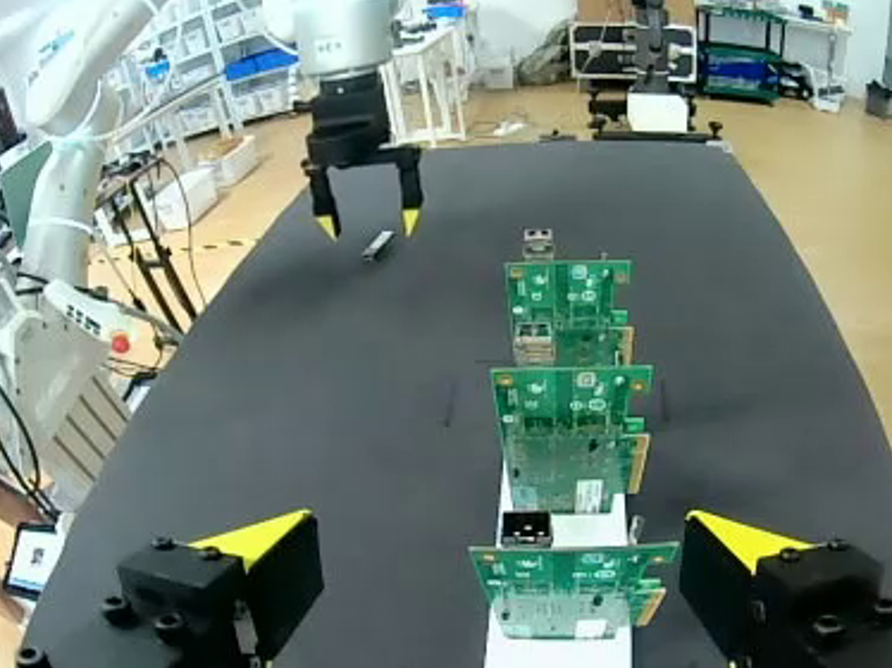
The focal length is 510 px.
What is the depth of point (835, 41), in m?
2.987
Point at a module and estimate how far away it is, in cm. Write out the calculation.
Location: (564, 318)
Edge pixels: (509, 313), (626, 313)
Size in pixels = 626 - 509 = 117 px
Real size ≈ 6.4 cm
Depth = focal length * real size / size in pixels = 510 * 6.4 / 117 = 27.9 cm
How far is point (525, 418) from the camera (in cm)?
21.8
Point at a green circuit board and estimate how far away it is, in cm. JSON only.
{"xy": [547, 592], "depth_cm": 16.7}
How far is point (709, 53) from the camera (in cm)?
301.8
